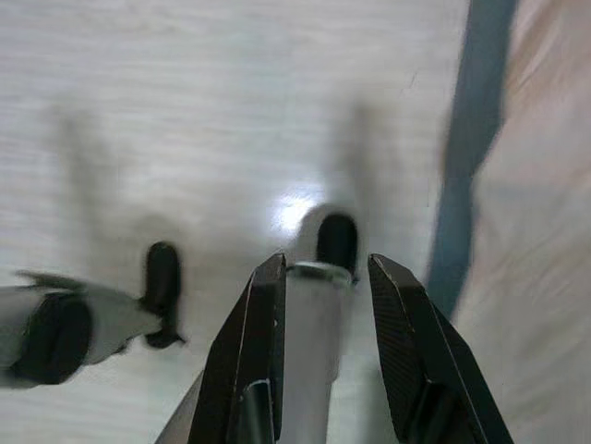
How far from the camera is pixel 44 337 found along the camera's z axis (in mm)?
335

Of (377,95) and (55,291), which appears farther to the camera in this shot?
(377,95)

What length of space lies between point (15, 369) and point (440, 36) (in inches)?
27.70

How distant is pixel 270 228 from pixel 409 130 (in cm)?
29.4

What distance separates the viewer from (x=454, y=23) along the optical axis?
0.608 meters

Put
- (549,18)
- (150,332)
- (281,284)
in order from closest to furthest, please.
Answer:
1. (281,284)
2. (549,18)
3. (150,332)

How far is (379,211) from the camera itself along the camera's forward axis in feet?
2.097

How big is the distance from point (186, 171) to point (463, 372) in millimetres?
661

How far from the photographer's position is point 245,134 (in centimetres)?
66.3

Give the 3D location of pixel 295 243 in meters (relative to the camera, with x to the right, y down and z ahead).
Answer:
(-0.003, 0.049, 0.674)

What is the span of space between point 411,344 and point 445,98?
2.062 feet

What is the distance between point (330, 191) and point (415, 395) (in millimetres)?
597

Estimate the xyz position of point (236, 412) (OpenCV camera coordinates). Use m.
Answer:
(-0.010, 0.033, 0.064)

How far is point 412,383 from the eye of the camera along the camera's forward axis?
0.073m

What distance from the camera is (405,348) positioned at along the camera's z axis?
0.078 meters

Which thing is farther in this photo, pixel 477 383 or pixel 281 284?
pixel 281 284

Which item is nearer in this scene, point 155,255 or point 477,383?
point 477,383

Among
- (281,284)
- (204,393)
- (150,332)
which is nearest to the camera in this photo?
(204,393)

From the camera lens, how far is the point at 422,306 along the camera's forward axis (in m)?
0.082

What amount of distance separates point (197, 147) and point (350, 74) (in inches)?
11.76

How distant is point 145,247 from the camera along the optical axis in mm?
706

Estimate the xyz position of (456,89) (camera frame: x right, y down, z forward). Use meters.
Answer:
(0.262, -0.208, 0.611)

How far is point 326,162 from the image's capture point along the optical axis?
25.84 inches
